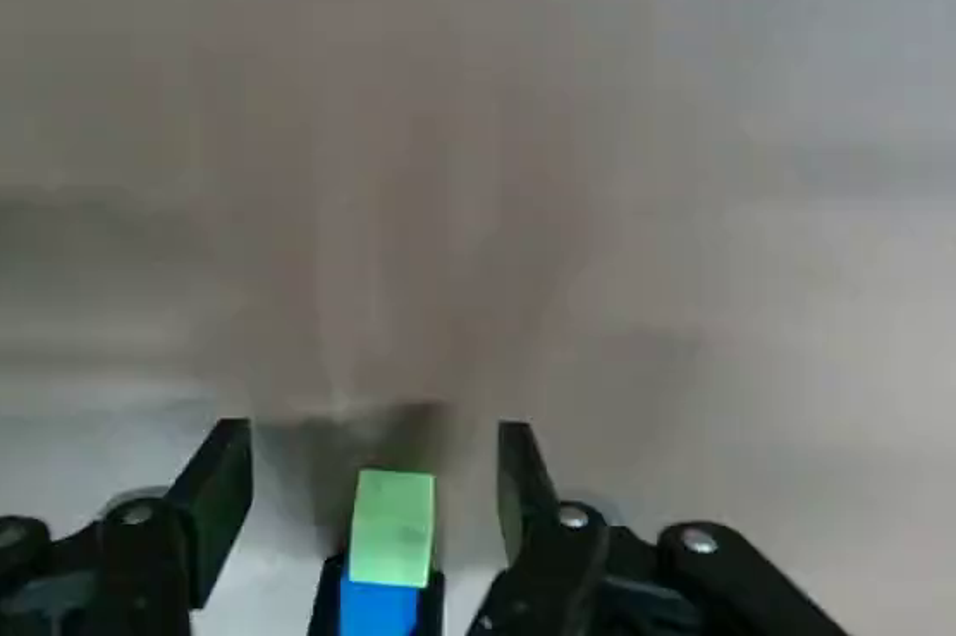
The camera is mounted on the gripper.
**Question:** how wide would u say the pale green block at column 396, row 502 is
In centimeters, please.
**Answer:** 1.9 cm.

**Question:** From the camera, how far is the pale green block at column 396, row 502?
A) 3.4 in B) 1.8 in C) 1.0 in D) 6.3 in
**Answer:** D)

